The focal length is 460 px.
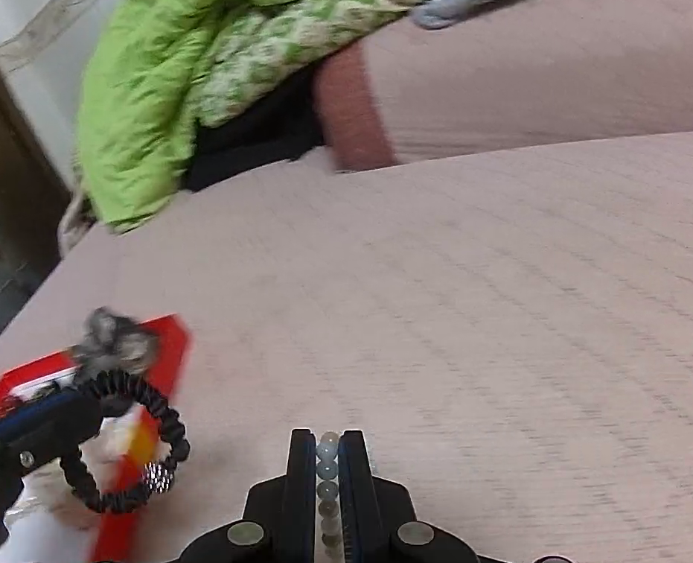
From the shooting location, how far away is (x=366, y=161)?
0.612 metres

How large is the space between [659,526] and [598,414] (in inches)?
2.90

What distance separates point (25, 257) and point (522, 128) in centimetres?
115.8

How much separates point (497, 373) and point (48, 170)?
4.149 ft

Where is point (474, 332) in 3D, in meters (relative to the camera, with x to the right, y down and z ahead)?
(0.085, 0.033, 0.293)

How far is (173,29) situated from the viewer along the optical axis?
0.617m

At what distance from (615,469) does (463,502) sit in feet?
0.263

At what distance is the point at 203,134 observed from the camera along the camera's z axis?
70.3cm

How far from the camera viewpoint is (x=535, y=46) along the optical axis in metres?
0.469

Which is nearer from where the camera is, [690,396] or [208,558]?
[208,558]

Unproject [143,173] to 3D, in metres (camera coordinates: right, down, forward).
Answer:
(-0.322, -0.180, 0.669)

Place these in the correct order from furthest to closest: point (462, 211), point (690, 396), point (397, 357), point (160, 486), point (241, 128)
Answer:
point (241, 128), point (462, 211), point (397, 357), point (690, 396), point (160, 486)

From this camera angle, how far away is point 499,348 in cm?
27.5

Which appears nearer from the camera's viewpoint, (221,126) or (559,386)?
(559,386)

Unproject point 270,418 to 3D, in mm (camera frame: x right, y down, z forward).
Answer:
(-50, 90, 289)

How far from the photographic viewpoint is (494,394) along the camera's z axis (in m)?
0.249

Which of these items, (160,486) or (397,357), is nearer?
(160,486)

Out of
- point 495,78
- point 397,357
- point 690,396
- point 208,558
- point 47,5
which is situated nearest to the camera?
point 208,558

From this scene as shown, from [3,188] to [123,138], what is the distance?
60.4 cm

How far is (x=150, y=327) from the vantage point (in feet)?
1.231

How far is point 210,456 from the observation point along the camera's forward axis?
277 mm

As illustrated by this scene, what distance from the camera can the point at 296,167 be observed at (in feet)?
2.157

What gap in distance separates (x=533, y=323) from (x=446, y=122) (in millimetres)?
351
